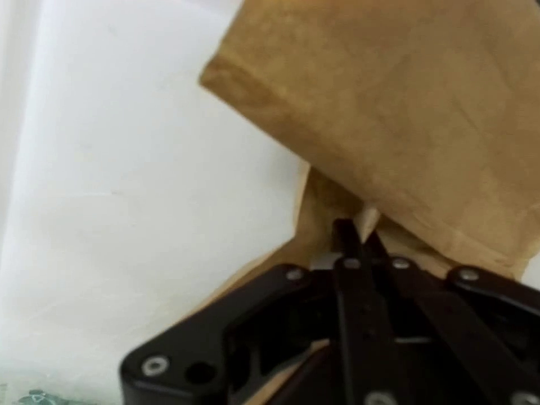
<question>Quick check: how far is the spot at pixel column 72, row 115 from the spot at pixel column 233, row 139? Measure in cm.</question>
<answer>about 6cm</answer>
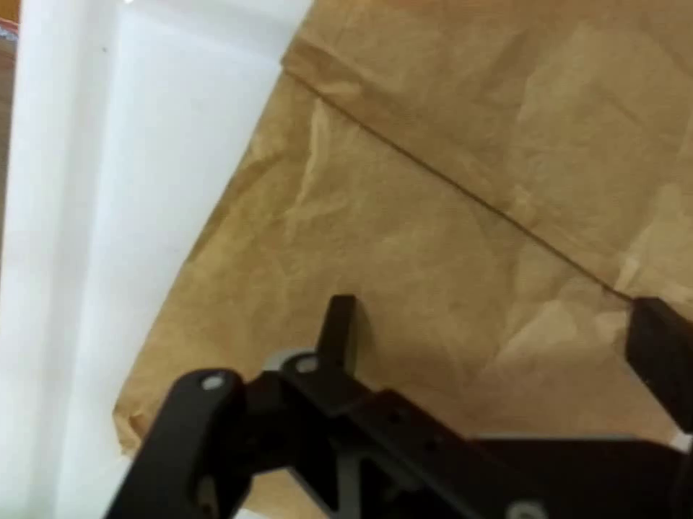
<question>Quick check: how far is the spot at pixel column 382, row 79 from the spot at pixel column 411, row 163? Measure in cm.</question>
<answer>about 2cm</answer>
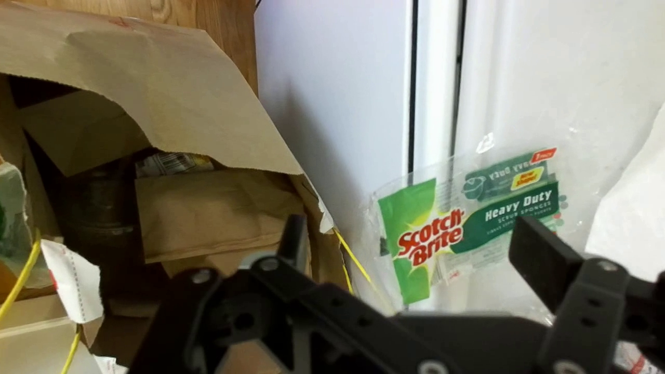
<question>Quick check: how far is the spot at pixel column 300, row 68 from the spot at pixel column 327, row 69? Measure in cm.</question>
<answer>about 13cm</answer>
